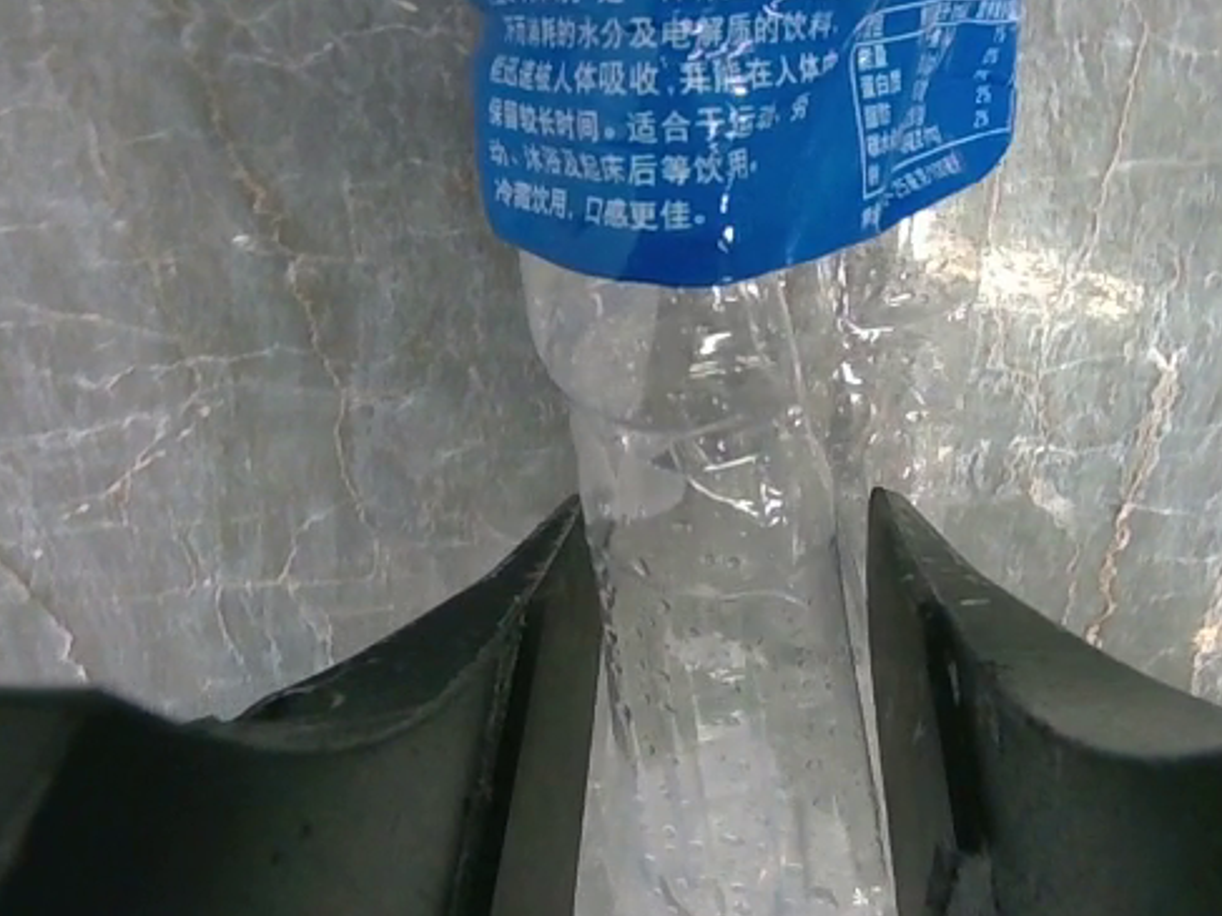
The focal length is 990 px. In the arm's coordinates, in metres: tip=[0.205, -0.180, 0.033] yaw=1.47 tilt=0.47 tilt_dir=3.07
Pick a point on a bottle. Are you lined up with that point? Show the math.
Bottle: pixel (749, 874)
Going straight down, the gripper lands at: (741, 467)
Error right in the picture ≈ 0.001 m
Error up in the picture ≈ -0.090 m
Picture right, in the arm's axes = (cos(yaw), sin(yaw)) = (cos(1.47), sin(1.47)) = (0.101, 0.995)
Picture up, in the arm's axes = (-sin(yaw), cos(yaw)) = (-0.995, 0.101)
Move = error right × picture right + error up × picture up = 0.001 × (0.101, 0.995) + (-0.090) × (-0.995, 0.101) = (0.090, -0.008) m
Target = tip + move = (0.205, -0.180) + (0.090, -0.008) = (0.295, -0.188) m
Distance to move = √(0.090² + (-0.008)²) = 0.090 m
Lined up (within 0.02 m)? 0.090 ≥ 0.02, so no
